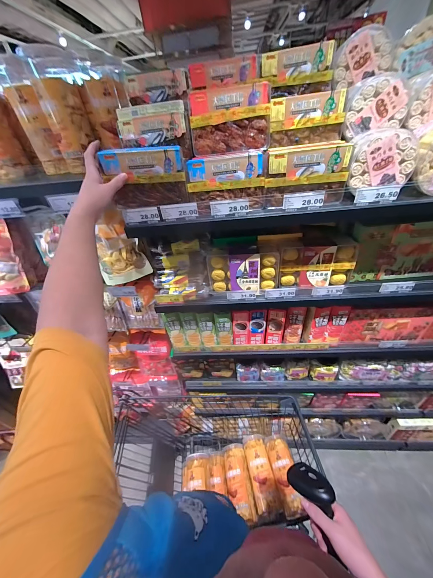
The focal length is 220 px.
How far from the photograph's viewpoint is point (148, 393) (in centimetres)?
122.9

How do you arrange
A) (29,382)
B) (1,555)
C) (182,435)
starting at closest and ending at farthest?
1. (1,555)
2. (29,382)
3. (182,435)

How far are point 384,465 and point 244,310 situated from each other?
5.009 ft

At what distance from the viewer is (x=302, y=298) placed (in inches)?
27.21

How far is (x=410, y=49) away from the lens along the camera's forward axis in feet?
1.740

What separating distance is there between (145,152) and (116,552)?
0.588 metres

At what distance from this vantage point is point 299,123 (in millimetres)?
531

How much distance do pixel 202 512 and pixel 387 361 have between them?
0.990 metres

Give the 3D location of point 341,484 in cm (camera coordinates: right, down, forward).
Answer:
(76.2, 119.0, 131.0)

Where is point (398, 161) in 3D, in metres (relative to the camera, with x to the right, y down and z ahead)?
(0.399, -0.280, 0.471)

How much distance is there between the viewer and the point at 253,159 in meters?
0.490

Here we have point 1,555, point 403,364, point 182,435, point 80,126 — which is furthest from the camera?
point 182,435

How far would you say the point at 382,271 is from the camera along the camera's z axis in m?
0.696

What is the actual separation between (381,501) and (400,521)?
0.090 meters

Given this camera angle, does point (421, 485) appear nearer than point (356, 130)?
No

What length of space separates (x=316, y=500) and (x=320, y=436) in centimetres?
105.7

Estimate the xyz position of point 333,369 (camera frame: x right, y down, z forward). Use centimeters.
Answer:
(52.6, 36.2, 96.7)

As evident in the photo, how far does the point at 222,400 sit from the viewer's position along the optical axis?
44.13 inches

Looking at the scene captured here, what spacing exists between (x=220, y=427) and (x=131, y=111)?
4.648 ft

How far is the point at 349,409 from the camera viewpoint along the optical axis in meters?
1.179

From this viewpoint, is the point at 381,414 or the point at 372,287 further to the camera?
the point at 381,414

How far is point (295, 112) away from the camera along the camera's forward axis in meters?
0.522

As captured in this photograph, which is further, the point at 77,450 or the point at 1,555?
the point at 77,450
